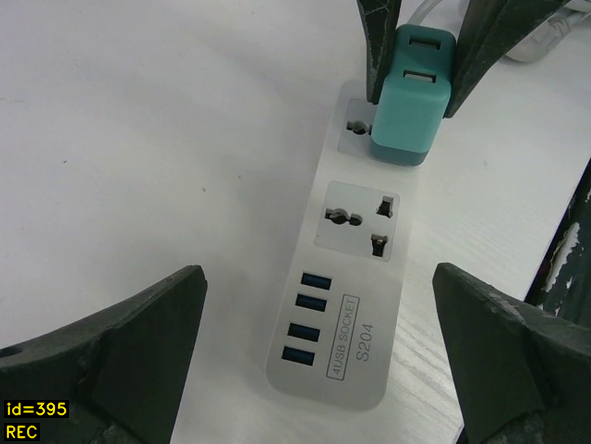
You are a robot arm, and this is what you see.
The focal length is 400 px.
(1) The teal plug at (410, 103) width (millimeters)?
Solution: Maybe 25 millimeters.
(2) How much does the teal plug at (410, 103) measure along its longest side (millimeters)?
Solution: It's 57 millimeters long.
